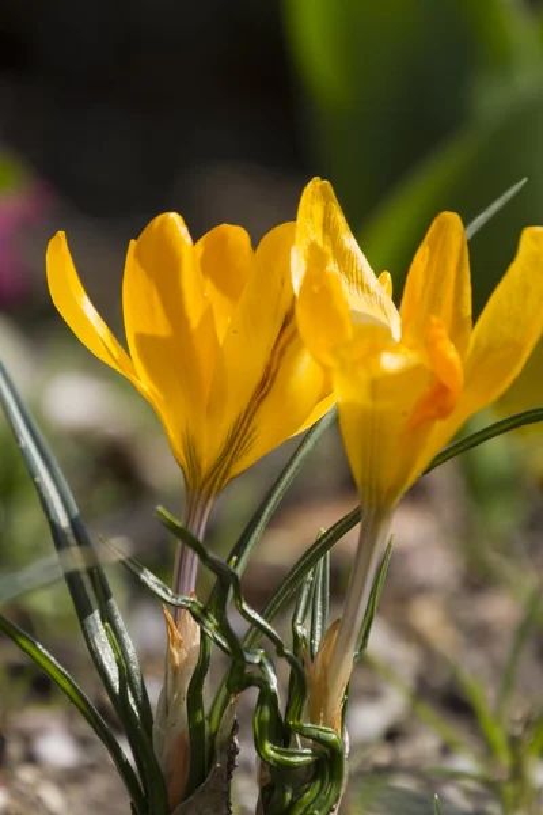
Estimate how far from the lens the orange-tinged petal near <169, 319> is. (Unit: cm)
25.1 centimeters.

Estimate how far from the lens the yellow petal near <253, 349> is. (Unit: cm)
25.0 centimeters.

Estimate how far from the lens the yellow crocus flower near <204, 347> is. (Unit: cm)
25.4 centimeters.

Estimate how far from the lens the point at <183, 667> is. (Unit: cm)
25.6 centimeters.

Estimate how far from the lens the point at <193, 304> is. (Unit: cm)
25.2 centimeters.

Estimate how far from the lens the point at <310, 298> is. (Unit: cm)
23.4 centimeters.

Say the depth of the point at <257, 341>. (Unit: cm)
25.0 centimeters.

